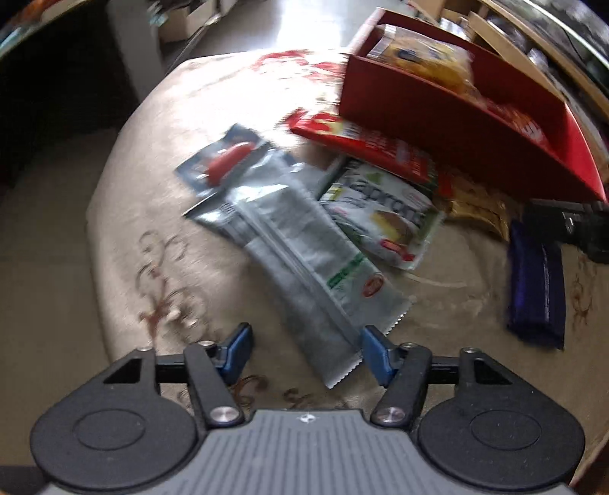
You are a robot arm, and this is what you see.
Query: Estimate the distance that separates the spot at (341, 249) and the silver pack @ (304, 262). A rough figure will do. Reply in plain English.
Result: The Euclidean distance from the spot at (341, 249) to the silver pack @ (304, 262) measures 2 centimetres.
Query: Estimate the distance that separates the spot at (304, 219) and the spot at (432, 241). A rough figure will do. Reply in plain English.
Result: The Euclidean distance from the spot at (304, 219) to the spot at (432, 241) measures 10 centimetres.
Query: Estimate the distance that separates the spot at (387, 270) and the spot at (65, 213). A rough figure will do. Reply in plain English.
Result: The Euclidean distance from the spot at (387, 270) to the spot at (65, 213) measures 65 centimetres.
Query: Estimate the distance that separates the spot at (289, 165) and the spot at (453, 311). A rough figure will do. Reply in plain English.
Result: The Euclidean distance from the spot at (289, 165) to the spot at (453, 311) measures 15 centimetres.
